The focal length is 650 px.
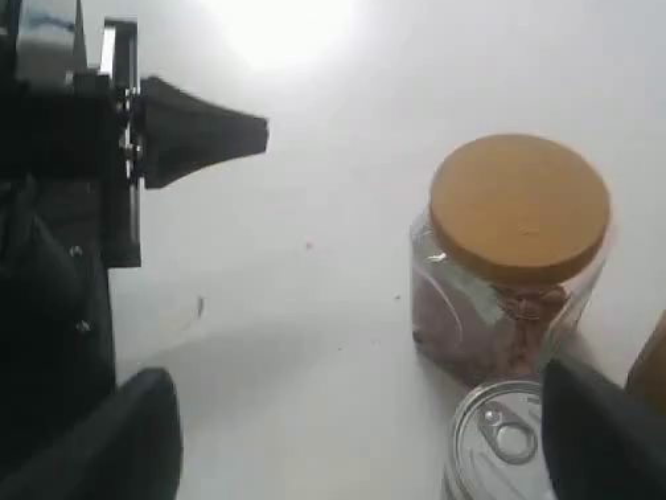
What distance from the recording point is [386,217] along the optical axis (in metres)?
0.543

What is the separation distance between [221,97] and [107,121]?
32.5 centimetres

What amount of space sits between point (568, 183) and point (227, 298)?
0.276m

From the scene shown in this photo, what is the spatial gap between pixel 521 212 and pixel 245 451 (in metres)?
0.242

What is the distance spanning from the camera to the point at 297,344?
0.480 meters

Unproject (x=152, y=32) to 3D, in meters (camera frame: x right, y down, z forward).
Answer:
(-0.197, -0.238, 0.716)

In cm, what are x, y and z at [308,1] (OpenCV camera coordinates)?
(-2.8, -28.1, 73.8)

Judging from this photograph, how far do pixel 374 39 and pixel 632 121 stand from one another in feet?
0.891

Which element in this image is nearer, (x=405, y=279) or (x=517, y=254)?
(x=517, y=254)

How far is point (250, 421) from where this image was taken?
0.449 m

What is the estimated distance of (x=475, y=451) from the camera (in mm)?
298

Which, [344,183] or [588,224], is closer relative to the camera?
[588,224]

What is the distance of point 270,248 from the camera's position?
0.534 metres

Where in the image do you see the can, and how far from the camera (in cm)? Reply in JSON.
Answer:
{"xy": [504, 472], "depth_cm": 29.3}

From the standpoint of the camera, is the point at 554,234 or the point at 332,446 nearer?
the point at 554,234

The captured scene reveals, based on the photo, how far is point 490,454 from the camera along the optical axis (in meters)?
0.297

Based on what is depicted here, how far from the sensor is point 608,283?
1.603 feet

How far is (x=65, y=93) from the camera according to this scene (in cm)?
32.4
